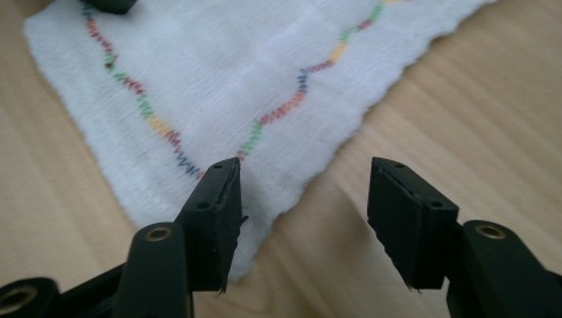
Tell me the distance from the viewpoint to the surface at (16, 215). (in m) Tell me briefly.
Around 0.107 meters.

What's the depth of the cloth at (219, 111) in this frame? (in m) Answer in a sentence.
It's 0.126 meters away.

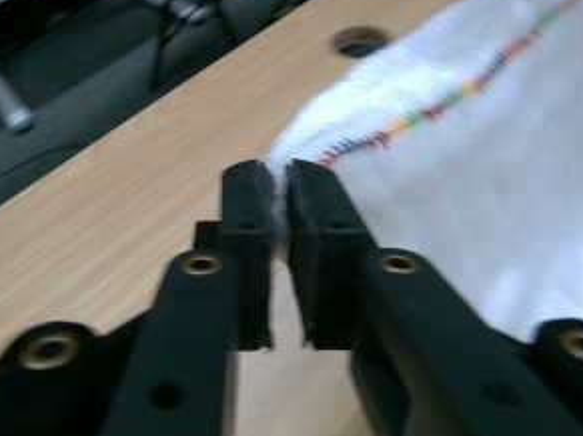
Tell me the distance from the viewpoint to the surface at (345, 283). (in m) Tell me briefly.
Around 0.085 meters.

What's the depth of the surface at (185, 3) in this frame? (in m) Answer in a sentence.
It's 1.564 meters away.

